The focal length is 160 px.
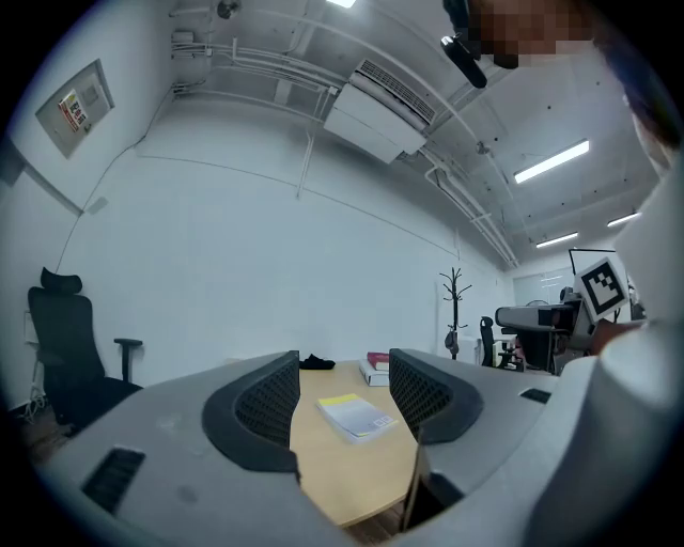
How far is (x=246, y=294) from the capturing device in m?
0.94

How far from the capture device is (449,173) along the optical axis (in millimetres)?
1623

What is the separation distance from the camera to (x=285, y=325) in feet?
3.35

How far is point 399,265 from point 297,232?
105.9cm

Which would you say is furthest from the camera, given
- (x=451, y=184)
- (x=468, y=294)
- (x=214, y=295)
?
(x=468, y=294)

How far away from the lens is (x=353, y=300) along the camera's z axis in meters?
1.30

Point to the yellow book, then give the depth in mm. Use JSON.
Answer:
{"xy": [355, 417], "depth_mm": 432}

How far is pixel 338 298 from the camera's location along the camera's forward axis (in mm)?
1241

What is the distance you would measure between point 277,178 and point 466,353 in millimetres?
2805

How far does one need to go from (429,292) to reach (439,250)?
2.418 feet

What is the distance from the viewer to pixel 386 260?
5.133 ft

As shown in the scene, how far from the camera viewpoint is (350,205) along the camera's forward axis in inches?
58.63

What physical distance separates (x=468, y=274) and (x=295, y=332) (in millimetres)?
3032

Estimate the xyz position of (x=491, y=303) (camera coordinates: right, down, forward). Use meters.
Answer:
(3.483, 0.746, 3.061)

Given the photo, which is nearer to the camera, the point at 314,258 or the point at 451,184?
the point at 314,258

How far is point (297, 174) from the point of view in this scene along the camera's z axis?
1.28 metres

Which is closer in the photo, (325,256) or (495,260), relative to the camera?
(325,256)

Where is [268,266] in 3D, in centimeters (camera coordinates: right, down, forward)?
(-52.1, -4.3, 104.1)
